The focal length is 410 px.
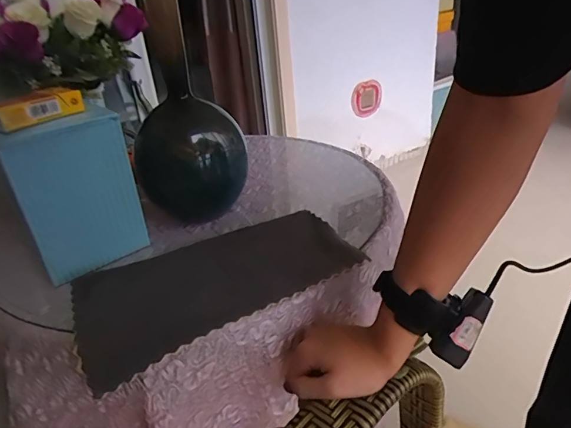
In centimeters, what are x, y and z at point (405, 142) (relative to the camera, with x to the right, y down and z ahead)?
(63.6, -37.9, 220.3)

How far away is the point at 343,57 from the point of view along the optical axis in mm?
1834

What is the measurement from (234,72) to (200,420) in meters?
1.638

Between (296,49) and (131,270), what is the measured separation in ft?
4.589

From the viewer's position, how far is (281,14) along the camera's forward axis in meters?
1.540

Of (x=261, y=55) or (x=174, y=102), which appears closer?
(x=174, y=102)

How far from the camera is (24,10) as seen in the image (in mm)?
489

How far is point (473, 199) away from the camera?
0.316 metres

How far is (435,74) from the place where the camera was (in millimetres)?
2179

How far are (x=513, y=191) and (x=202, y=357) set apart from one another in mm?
306

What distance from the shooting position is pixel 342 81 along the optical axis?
1872mm

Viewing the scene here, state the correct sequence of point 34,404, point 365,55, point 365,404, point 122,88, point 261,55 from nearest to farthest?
point 365,404 → point 34,404 → point 122,88 → point 261,55 → point 365,55

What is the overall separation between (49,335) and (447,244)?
37.1 centimetres

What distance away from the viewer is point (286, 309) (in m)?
0.415

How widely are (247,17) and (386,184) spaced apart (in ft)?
4.198

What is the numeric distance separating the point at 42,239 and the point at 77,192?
0.077 metres

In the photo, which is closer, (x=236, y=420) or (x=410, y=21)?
(x=236, y=420)

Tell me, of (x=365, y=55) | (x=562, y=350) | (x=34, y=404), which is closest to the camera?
(x=34, y=404)

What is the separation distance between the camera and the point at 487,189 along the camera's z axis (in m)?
0.311

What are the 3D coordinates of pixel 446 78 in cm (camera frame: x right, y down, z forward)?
(85.6, -72.4, 220.4)

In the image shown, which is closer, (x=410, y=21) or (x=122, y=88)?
(x=122, y=88)

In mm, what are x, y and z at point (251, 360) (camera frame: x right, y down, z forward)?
(-35, 147, 417)

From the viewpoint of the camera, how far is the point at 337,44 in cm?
178.9
